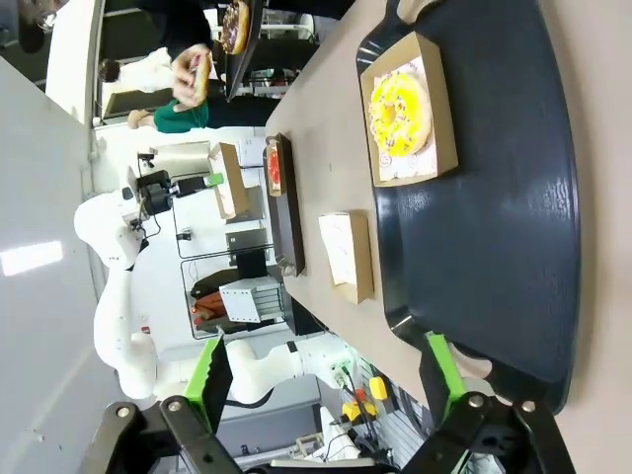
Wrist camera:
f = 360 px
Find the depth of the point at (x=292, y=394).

Approx. 451.9 centimeters

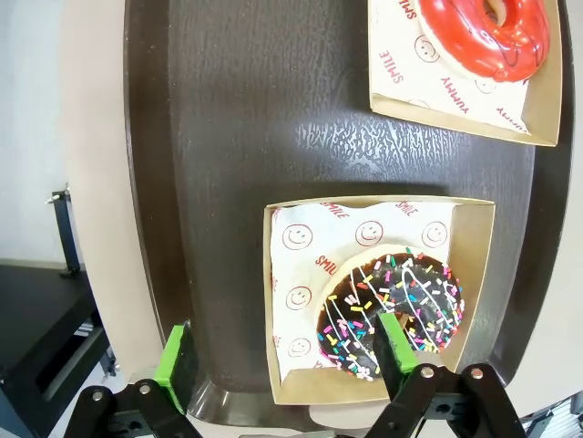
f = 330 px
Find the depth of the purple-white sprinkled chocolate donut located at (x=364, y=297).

Approx. 17.2 centimeters

